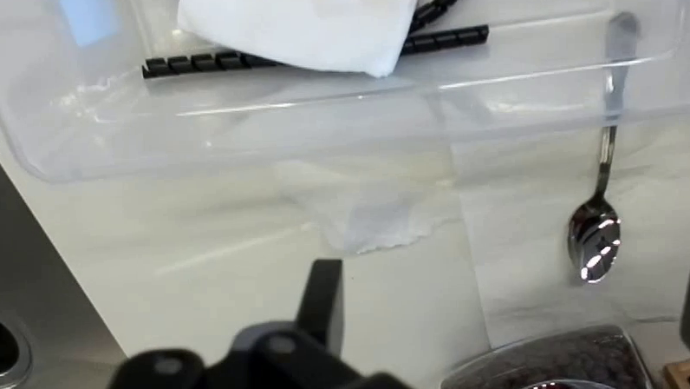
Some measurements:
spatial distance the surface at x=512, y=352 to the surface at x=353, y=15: 23.7 cm
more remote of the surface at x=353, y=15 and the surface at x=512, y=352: the surface at x=512, y=352
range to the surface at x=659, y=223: 41.2 cm
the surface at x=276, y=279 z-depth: 45.1 cm
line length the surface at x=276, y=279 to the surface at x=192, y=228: 6.7 cm
